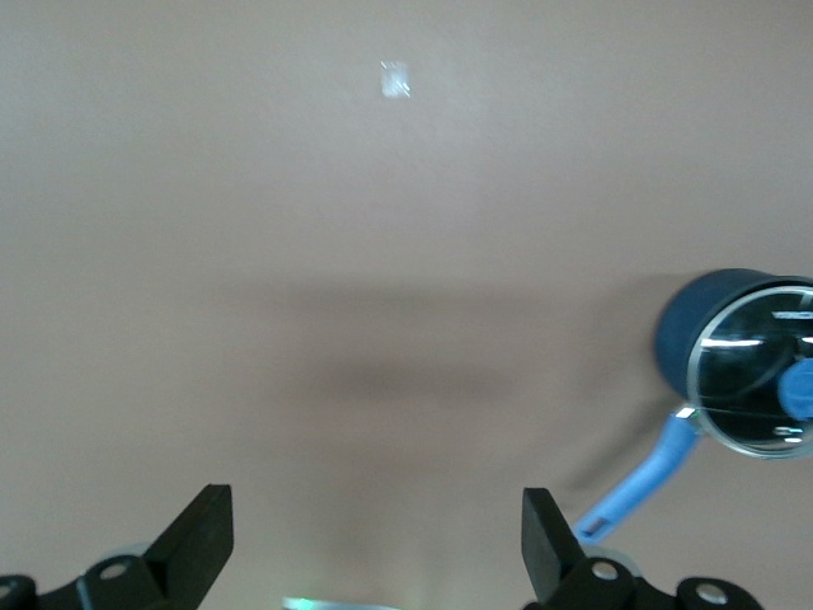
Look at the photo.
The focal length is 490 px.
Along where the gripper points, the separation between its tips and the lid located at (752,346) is 29.6 centimeters.
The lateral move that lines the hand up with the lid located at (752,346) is 33.1 centimeters to the right.
